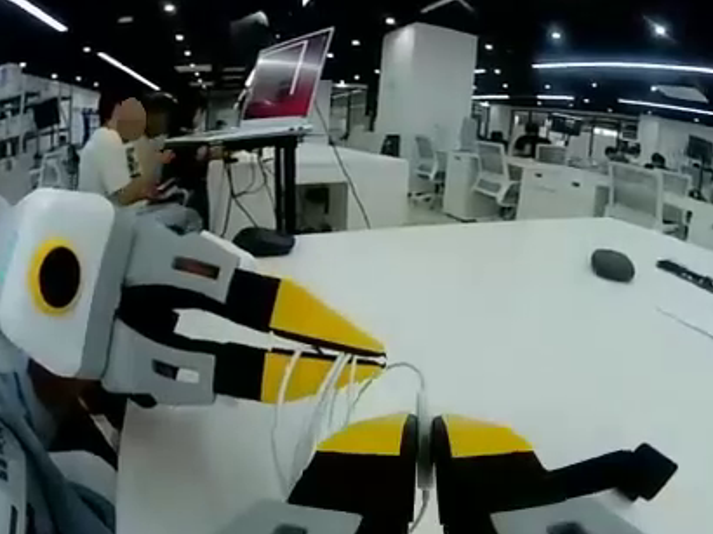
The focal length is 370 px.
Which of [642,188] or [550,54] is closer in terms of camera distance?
[642,188]

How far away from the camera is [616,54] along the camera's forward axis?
3.275 m

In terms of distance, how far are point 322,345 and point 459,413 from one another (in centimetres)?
13.2

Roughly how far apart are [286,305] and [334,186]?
6.994 ft

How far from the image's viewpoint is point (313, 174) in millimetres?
2052

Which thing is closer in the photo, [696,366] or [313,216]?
[696,366]

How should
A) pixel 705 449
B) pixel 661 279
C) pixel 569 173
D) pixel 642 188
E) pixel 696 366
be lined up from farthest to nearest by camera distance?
pixel 569 173, pixel 642 188, pixel 661 279, pixel 696 366, pixel 705 449

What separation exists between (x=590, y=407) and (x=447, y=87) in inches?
180.45

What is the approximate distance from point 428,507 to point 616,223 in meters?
1.053

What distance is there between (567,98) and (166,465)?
5.941m

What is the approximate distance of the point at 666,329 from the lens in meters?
0.320

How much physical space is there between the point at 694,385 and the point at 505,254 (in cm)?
38.1

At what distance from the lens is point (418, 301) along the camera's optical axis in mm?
402

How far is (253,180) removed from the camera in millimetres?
1804

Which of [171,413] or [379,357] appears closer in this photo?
[379,357]

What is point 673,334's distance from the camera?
1.005ft

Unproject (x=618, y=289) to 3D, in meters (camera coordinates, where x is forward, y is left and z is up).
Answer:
(0.430, -0.371, -0.035)

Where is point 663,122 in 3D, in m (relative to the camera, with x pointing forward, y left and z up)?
(3.597, -4.294, 2.119)

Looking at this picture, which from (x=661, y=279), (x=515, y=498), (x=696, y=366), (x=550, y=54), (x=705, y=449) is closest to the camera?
(x=515, y=498)

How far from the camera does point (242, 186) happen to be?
1.805 m

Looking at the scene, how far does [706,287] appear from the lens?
41.0 centimetres

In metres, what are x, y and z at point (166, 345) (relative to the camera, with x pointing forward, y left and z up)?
(0.143, 0.084, -0.034)

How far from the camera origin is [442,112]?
4.125 meters
